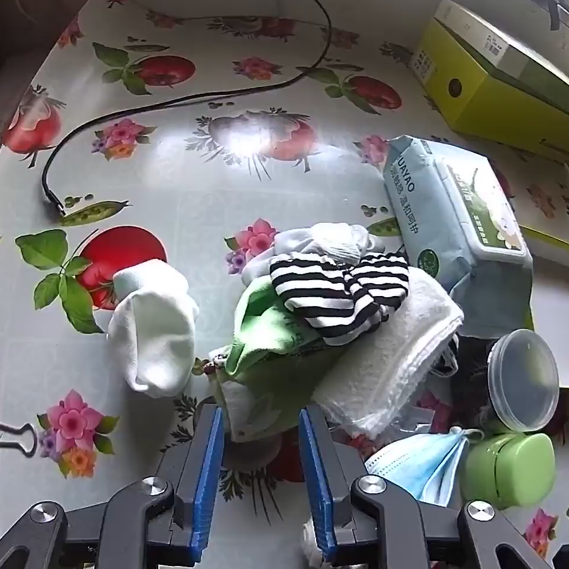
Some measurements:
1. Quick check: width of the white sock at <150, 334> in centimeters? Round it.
I'd say 5 cm.
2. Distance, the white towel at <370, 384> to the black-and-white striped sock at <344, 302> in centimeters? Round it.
Looks like 5 cm.
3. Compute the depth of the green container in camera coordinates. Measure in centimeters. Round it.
Its depth is about 18 cm.
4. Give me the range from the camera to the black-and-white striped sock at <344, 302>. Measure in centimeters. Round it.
Its depth is about 18 cm.
